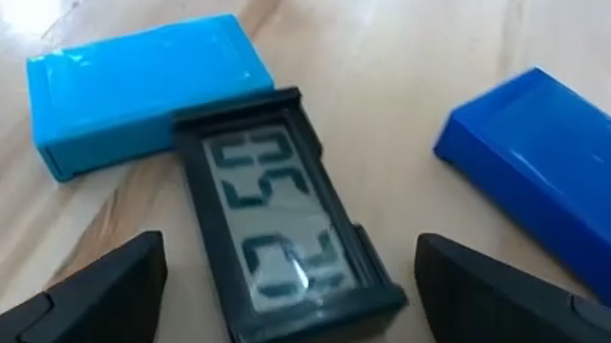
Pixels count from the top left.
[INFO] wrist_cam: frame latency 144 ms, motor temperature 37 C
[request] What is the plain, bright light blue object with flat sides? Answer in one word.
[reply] Block
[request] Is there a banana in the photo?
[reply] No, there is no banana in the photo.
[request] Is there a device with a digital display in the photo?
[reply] Yes, there is.
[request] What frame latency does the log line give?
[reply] 144 ms
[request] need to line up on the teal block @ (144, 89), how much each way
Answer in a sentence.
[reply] It needs 3.5 cm left and 3.5 cm up.
